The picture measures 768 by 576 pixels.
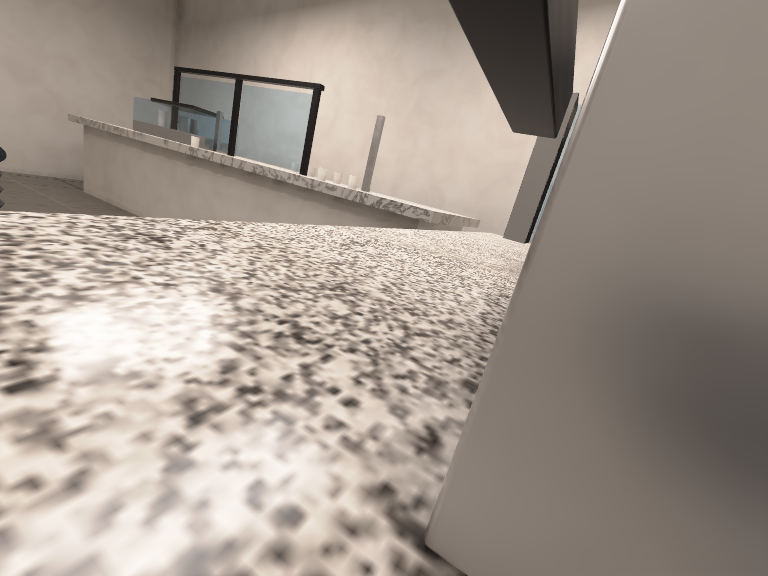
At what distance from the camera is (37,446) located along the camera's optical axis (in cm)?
8.4

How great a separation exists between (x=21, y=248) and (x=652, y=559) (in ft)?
0.966

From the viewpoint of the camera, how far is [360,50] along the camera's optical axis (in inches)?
164.60

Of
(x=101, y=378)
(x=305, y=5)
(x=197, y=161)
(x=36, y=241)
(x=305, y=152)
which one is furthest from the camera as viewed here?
(x=305, y=5)

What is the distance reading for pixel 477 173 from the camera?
147.10 inches

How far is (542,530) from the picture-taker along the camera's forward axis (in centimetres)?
6.9

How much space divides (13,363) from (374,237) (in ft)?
1.636

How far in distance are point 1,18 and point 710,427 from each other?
6.976 metres

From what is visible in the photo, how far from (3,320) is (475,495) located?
0.175 metres

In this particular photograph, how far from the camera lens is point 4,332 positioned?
121 millimetres

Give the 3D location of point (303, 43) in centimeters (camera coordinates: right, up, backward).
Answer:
(-107.9, 327.9, -454.6)

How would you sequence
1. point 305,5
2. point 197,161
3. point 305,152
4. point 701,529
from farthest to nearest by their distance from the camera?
point 305,5 > point 197,161 > point 305,152 > point 701,529

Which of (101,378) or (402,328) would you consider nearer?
(101,378)

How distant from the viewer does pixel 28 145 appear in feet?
15.205

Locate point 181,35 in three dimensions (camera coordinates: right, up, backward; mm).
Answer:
(-3353, 4181, -5613)

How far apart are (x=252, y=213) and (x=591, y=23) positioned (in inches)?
140.18

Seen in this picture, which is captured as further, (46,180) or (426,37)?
(46,180)

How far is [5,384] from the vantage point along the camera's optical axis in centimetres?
10.0

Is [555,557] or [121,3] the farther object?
[121,3]

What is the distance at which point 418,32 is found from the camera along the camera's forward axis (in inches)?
150.69

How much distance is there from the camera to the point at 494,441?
0.071m

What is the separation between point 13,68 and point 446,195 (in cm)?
569.3

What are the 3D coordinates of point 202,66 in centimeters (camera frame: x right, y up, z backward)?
(-293.6, 358.3, -548.3)
